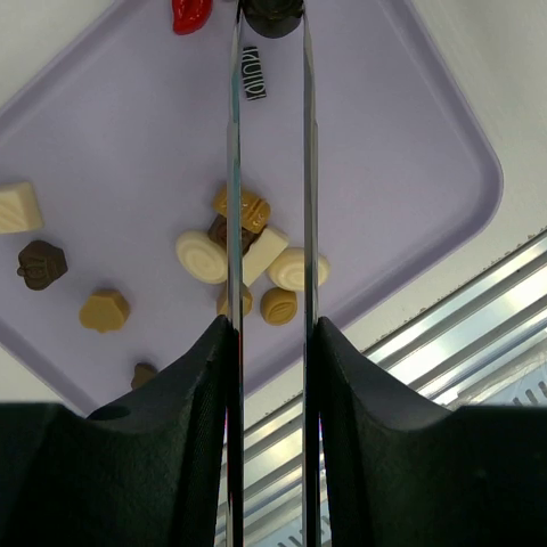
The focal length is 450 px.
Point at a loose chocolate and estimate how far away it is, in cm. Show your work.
Pixel: (247, 256)
Edges: (242, 274), (280, 233)
Apparent span = √((280 − 242)² + (274 − 233)²) = 56 px
True span ≈ 3.2 cm
Depth = focal length × true span / apparent span = 450 × 3.2 / 56 = 25.7 cm
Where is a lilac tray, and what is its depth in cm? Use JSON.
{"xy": [408, 137], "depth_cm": 26.1}
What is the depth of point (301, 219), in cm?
27.3
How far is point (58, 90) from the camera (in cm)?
23.8
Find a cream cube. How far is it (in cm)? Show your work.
Pixel: (8, 207)
Edges: (4, 186), (14, 233)
Apparent span = √((14 − 4)² + (233 − 186)²) = 48 px
True span ≈ 2.6 cm
Depth = focal length × true span / apparent span = 450 × 2.6 / 48 = 24.4 cm
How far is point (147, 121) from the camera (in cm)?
24.7
